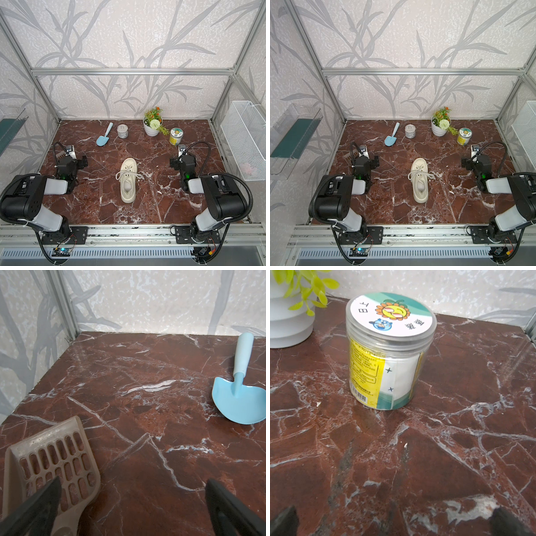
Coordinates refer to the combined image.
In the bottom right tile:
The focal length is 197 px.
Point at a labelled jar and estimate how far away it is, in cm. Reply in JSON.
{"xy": [388, 349], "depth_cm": 16.2}
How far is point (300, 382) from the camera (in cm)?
22.9
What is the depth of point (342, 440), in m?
0.192
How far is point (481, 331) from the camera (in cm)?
36.6
